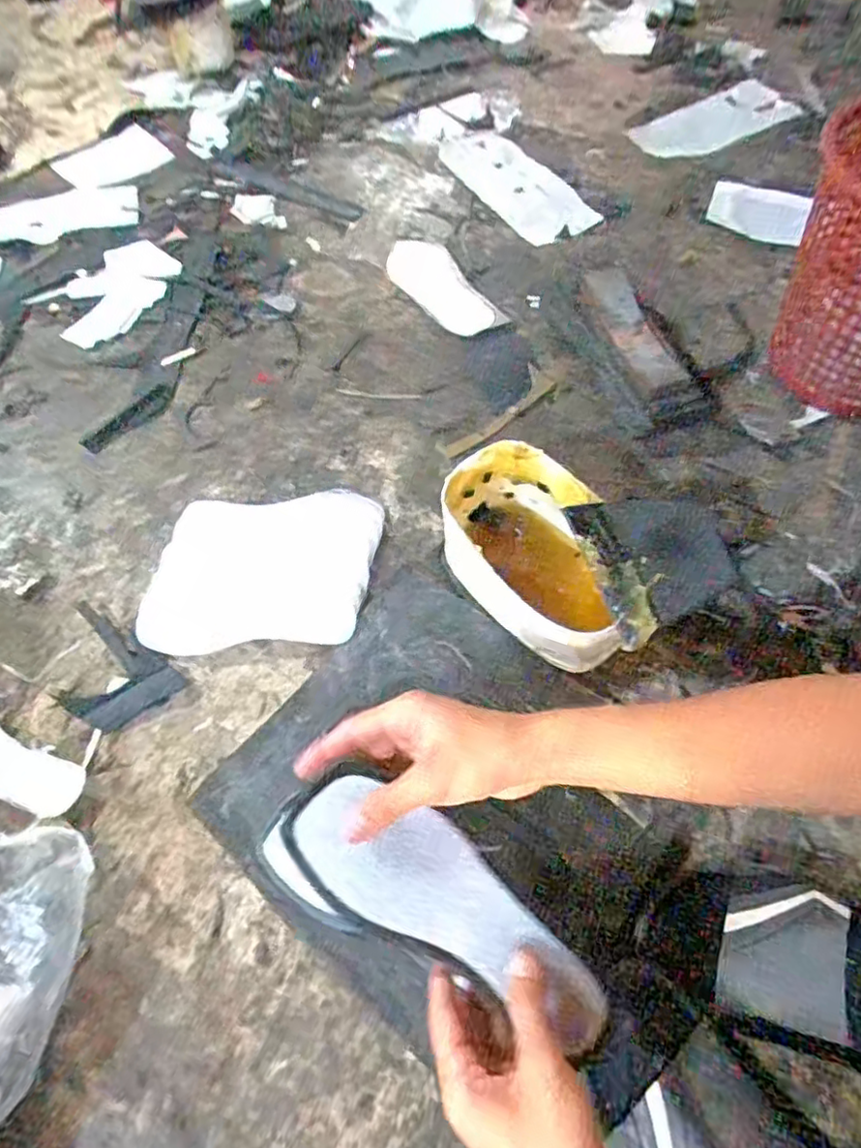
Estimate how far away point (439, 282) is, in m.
0.851
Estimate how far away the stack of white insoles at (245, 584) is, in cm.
64.9
